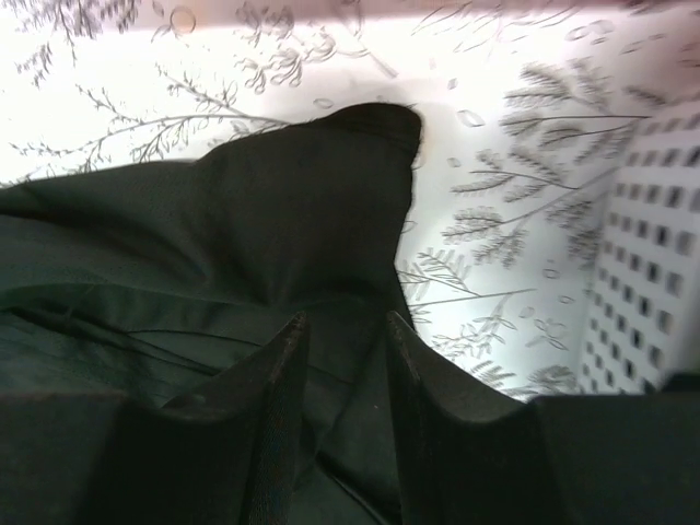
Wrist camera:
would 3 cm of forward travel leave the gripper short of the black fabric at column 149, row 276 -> No.
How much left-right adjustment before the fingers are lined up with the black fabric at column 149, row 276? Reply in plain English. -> It comes to 7.3 cm left.
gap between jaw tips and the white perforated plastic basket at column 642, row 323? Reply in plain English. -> roughly 9.4 cm
